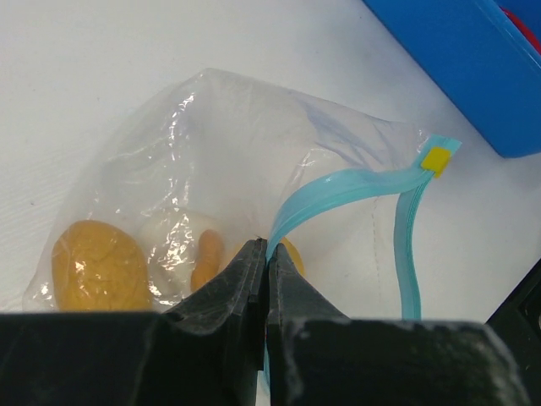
<question>Give me the direct distance from the point at <237, 19> to the point at <380, 30>. I need it in meters.</question>
<answer>It comes to 0.204 metres.</answer>
<question>Is the point at <521, 68> out past 0.9 metres from the camera? Answer yes or no.</question>
<answer>No.</answer>
<question>Roughly how far is the point at <521, 68> from the point at <18, 202> in the actual scene? I need it in meters.</question>
<answer>They're about 0.515 metres apart.</answer>
<question>What's the z-distance of the point at <18, 202> from the camera? I need it in meters.</question>
<answer>Maybe 0.293 metres.</answer>
